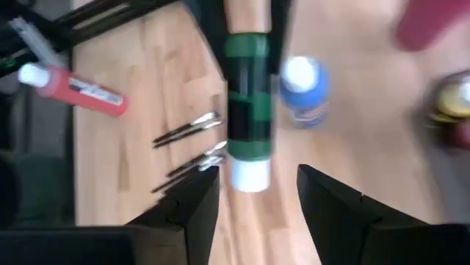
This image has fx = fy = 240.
**Subtracting the camera distance of the red bottle at [57, 84] from that of the green paint bottle at [247, 48], is the result negative or positive?**
negative

**To correct an aim that landed on the white cap at [250, 176] when the red bottle at [57, 84] was the target, which way in the image should it move, left or right?**
left

**Which way, leftward or rightward in the camera's view, must the red bottle at [57, 84] be slid to knock into the green paint bottle at [247, 48]?**
rightward

**If they were matching objects, which would take up fewer pixels in this wrist-camera shot, the green paint bottle at [247, 48] or the red bottle at [57, 84]?**
the red bottle

**Viewed upside down, would the white cap at [250, 176] look higher in the photo than the red bottle at [57, 84]?**
yes

